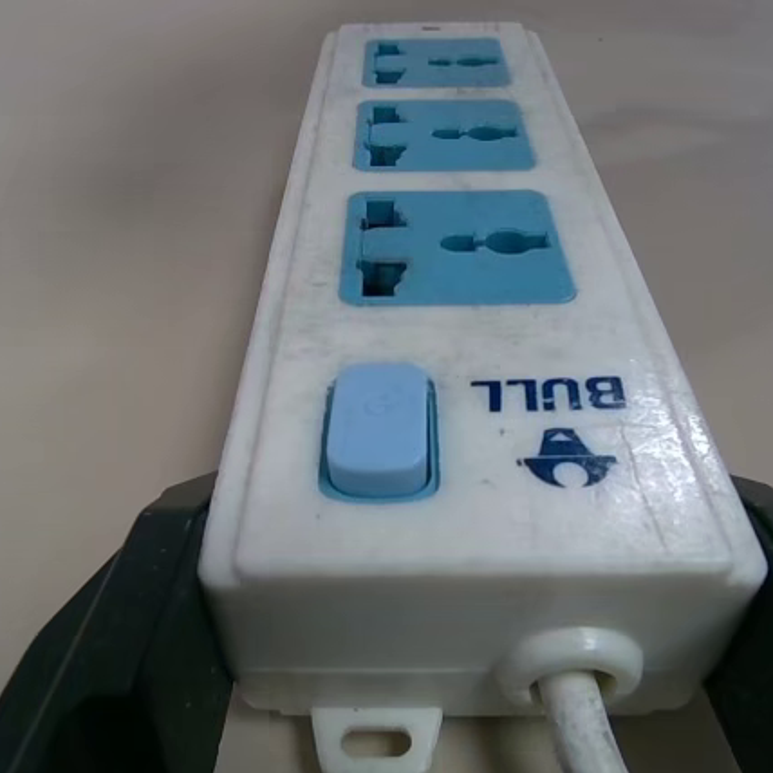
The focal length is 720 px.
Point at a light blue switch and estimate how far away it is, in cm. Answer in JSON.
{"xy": [378, 410], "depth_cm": 7.9}
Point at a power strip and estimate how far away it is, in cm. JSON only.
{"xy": [475, 501], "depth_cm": 7.4}
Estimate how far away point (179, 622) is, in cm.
6.6
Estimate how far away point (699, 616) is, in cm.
7.2
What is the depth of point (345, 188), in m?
0.123
